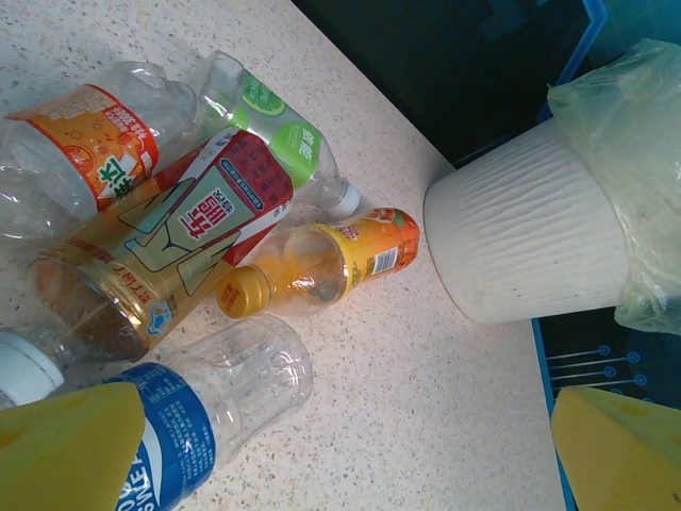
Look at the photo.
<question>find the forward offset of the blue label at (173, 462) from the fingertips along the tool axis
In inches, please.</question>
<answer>About 1.6 in</answer>
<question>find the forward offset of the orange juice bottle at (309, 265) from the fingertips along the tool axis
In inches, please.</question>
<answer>About 6.7 in</answer>
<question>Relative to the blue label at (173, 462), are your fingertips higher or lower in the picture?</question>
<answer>Higher</answer>
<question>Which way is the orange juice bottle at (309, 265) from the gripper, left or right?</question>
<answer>Left</answer>
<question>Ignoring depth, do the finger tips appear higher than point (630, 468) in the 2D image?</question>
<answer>Yes</answer>
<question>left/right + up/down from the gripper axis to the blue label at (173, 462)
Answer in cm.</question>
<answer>Left by 6.9 cm, down by 7.5 cm</answer>
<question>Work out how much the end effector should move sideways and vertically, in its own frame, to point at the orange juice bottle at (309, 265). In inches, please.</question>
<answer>Left by 1.0 in, down by 2.2 in</answer>
